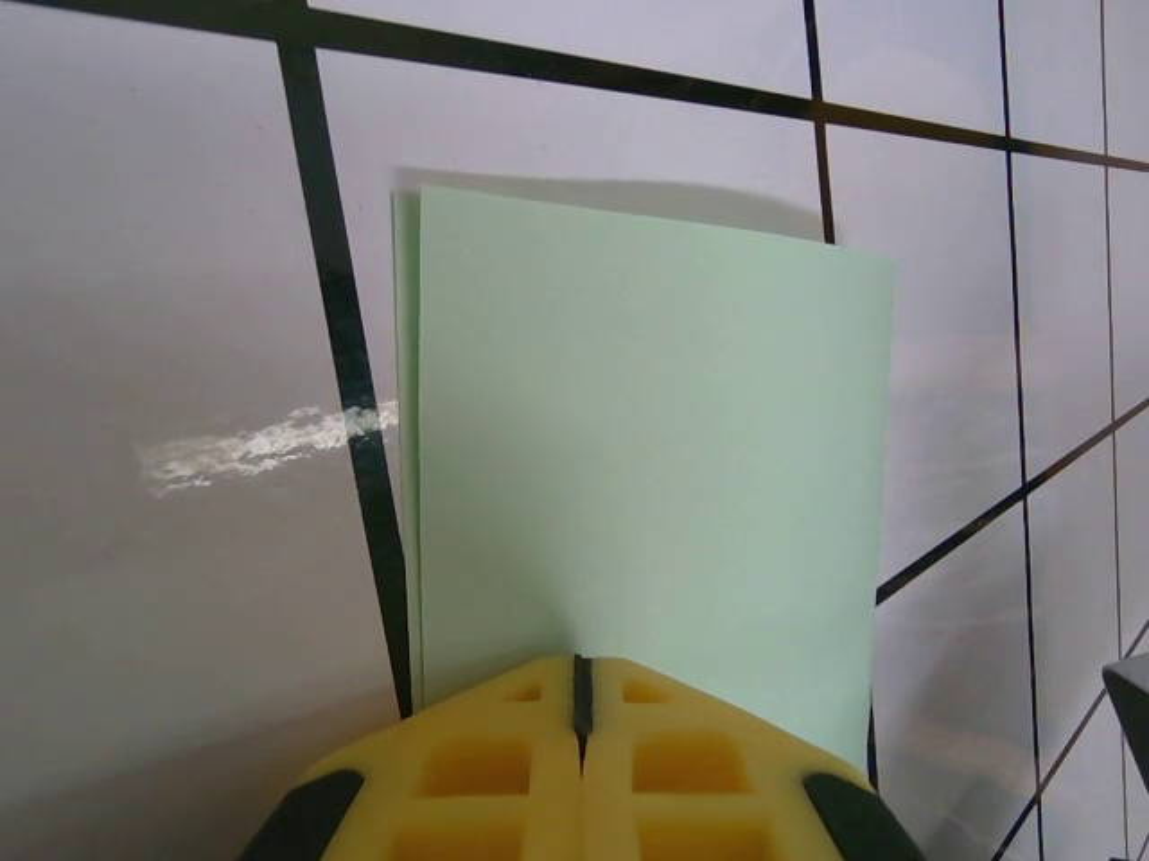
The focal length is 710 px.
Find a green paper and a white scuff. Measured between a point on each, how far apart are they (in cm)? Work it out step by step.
Green paper: at (643, 402), depth: about 10.4 cm
White scuff: at (176, 465), depth: about 6.6 cm
Gap across the image: about 4.8 cm
Depth gap = 10.4 - 6.6 = 3.8 cm
Straight-line distance = sqrt(gap across the image^2 + depth gap^2) = sqrt(4.8^2 + 3.8^2) = 6.1 cm
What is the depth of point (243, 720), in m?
0.070
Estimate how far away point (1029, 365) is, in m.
0.213
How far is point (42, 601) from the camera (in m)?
0.060
